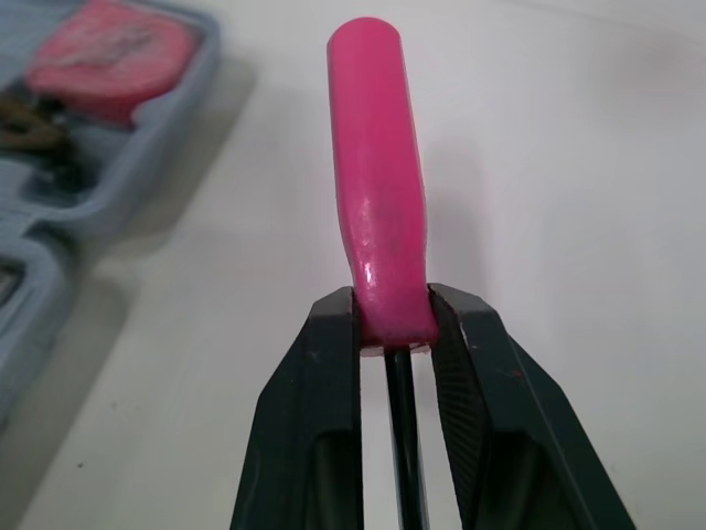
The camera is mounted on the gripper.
the pink-handled screwdriver at (377, 178) depth value ... 9.6 centimetres
point (142, 313) depth value ... 16.4 centimetres
point (62, 49) depth value ... 18.1 centimetres
point (395, 427) depth value ... 8.9 centimetres
point (9, 209) depth value ... 14.5 centimetres
point (149, 296) depth value ... 16.7 centimetres
point (62, 113) camera depth ... 17.8 centimetres
range to point (136, 60) ... 18.3 centimetres
